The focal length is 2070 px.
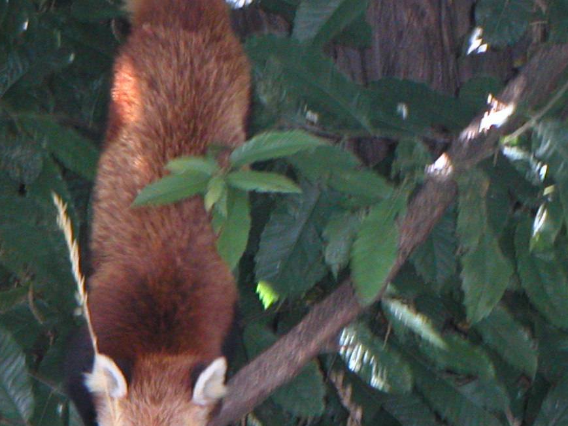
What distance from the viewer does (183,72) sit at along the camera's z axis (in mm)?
6306

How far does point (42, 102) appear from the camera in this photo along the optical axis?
6457mm

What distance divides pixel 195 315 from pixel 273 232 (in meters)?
0.86

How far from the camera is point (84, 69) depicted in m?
6.84

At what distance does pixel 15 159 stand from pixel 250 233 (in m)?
0.78

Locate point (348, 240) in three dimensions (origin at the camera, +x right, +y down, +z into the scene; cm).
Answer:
(15, 6, 476)

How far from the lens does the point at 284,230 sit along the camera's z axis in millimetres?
5127

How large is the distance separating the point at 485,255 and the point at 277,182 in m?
1.02

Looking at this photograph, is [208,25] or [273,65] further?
[208,25]

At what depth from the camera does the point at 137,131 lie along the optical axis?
616 cm

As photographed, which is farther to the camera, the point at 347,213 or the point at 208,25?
the point at 208,25

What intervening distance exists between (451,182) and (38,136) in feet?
4.57

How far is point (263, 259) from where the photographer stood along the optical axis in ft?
16.8

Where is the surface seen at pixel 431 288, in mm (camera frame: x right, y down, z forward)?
(419, 214, 5847)

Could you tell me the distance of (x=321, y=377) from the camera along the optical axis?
573 centimetres

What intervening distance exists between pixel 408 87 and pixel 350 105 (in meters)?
0.62

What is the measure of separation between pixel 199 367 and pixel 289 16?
45.2 inches

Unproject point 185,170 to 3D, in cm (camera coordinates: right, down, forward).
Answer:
(-19, -8, 406)

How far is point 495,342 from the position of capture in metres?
5.62

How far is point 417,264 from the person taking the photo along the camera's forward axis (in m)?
5.40
